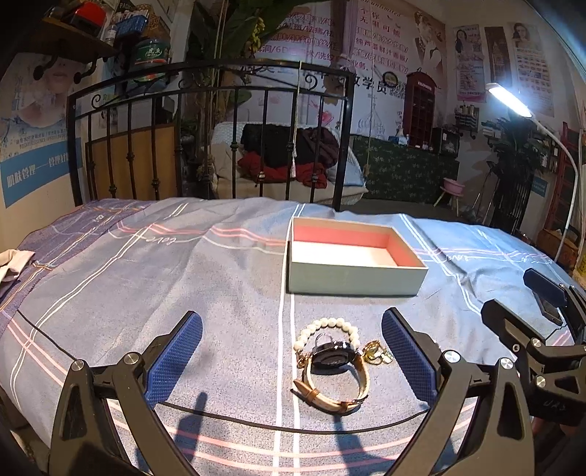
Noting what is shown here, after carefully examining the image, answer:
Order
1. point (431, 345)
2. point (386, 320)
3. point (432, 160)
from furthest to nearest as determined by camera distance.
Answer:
1. point (432, 160)
2. point (386, 320)
3. point (431, 345)

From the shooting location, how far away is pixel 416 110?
2.37 m

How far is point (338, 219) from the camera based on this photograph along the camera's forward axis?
1.705 feet

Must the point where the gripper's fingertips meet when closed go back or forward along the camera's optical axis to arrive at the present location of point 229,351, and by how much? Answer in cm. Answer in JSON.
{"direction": "forward", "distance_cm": 6.1}

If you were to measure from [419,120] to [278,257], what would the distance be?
130.13 inches

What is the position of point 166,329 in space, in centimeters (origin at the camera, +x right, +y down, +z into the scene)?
(-13.3, 8.7, 19.9)

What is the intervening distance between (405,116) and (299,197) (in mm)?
2378

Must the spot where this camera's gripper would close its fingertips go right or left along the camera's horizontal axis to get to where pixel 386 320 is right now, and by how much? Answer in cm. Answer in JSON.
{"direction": "right", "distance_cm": 4.7}

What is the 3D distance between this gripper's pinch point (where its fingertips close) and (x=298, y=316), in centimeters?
12.6

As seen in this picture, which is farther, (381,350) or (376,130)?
(376,130)

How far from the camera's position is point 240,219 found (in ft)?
1.52

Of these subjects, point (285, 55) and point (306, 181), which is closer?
point (306, 181)

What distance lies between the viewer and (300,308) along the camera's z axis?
0.860ft

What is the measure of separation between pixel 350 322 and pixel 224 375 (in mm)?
152

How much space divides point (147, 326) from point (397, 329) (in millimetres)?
237

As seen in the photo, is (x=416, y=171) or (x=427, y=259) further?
(x=416, y=171)

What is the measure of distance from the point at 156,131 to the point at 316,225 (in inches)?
30.11

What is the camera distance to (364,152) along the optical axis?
224.5 cm

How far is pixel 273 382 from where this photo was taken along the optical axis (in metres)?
0.17

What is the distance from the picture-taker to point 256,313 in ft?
0.80

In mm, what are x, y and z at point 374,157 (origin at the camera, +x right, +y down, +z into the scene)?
(931, -1003, 2283)

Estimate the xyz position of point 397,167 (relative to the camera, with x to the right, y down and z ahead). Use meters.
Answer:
(1.267, -0.948, 2.376)

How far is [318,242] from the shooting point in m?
0.42

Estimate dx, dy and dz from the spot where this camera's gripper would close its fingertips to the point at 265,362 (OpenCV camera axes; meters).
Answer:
(-0.025, 0.071, 0.056)

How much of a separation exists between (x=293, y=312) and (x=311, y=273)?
0.179 feet

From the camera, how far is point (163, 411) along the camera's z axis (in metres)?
0.12

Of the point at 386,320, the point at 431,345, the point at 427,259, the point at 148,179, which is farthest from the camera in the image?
the point at 148,179
